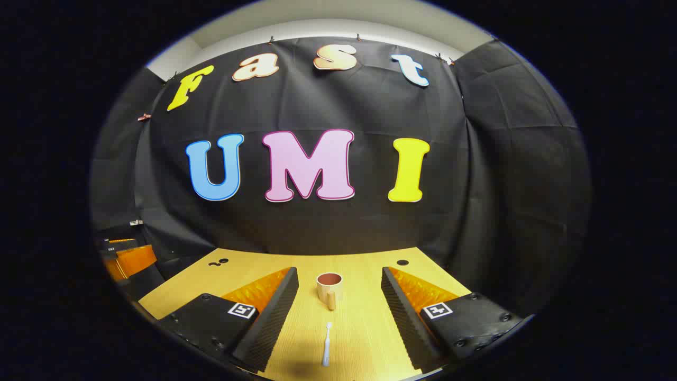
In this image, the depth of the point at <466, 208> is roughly 702 mm.
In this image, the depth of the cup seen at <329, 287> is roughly 387 mm.
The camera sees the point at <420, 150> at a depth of 637 mm.
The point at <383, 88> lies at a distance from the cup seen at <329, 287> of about 839 mm.
